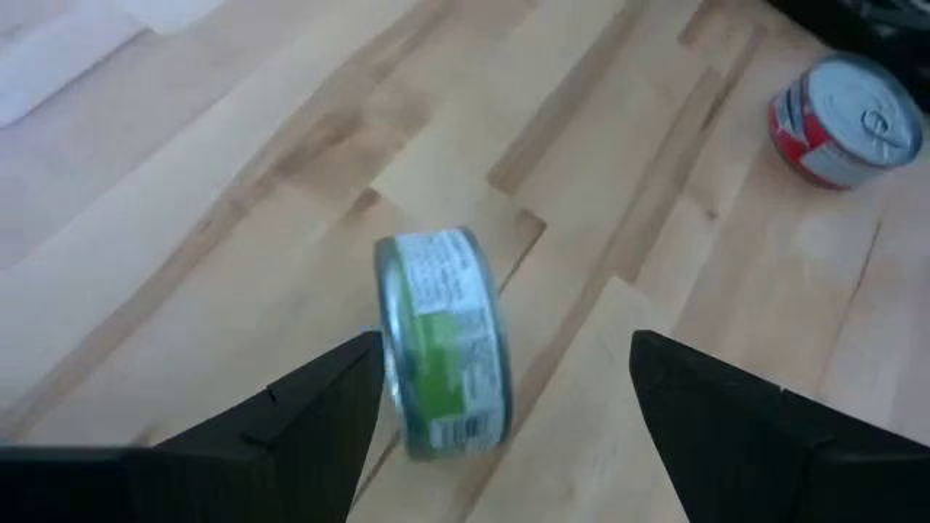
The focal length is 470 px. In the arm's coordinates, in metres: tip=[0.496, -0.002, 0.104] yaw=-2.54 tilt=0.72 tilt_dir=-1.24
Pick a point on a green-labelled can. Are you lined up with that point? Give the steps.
Green-labelled can: at (441, 339)
Spot straight below the gripper: (476, 367)
Offset right in the image ≈ -0.012 m
Offset up in the image ≈ 0.008 m
Image right, in the arm's axes = (cos(yaw), sin(yaw)) = (cos(-2.54), sin(-2.54)) = (-0.824, -0.566)
Image up, in the arm's axes = (-sin(yaw), cos(yaw)) = (0.566, -0.824)
Move = offset right * image right + offset up * image up = -0.012 * (-0.824, -0.566) + 0.008 * (0.566, -0.824) = (0.014, 0.000) m
Goal = tip + move = (0.496, -0.002) + (0.014, 0.000) = (0.510, -0.002) m
Distance to move = sqrt(0.014^2 + 0.000^2) = 0.014 m
Lined up (within 0.02 m)? 0.014 < 0.02, so yes
